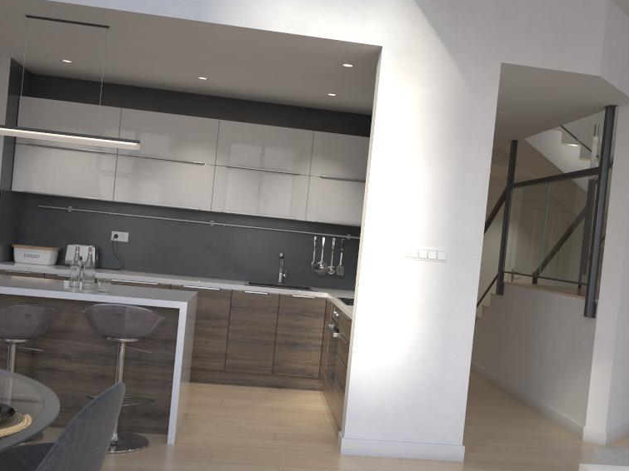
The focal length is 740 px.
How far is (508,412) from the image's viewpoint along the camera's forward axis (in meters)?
6.10

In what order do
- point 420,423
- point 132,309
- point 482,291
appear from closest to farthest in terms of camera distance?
point 132,309 → point 420,423 → point 482,291

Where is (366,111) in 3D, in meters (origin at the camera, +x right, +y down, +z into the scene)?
(0.48, -1.13, 6.76)

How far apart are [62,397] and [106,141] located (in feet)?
5.26

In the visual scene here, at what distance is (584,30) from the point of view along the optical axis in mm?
4599

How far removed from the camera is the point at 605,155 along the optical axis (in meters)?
5.40

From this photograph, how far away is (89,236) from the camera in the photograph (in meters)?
6.72

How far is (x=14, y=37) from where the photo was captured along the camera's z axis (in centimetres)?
535

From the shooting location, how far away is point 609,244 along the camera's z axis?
17.5ft

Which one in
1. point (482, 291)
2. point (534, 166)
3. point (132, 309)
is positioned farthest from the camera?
point (534, 166)

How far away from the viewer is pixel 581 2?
459cm

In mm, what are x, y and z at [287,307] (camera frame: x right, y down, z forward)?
(-224, 610, 6255)

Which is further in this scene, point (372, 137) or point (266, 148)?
point (266, 148)

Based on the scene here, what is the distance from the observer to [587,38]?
460 cm

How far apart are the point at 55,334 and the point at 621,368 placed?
157 inches

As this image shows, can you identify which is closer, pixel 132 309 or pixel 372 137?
pixel 132 309

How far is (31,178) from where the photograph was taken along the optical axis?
20.9 ft

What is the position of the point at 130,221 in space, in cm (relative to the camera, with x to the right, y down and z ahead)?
(-165, -12, 674)

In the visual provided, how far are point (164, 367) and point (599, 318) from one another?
313cm

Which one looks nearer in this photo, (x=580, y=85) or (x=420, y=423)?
(x=420, y=423)

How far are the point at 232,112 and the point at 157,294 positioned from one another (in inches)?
101

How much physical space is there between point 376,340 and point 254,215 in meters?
2.34

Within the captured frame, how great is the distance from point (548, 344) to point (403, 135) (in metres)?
2.69
